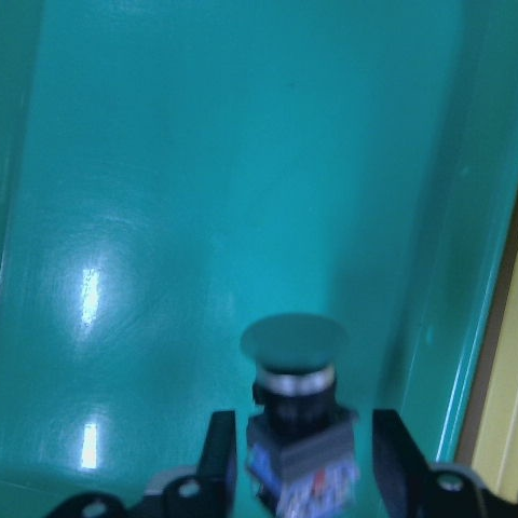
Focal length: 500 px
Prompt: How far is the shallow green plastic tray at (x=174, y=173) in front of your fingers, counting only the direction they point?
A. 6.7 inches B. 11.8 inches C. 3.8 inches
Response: C

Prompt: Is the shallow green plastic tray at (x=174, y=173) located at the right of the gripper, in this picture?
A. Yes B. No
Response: B

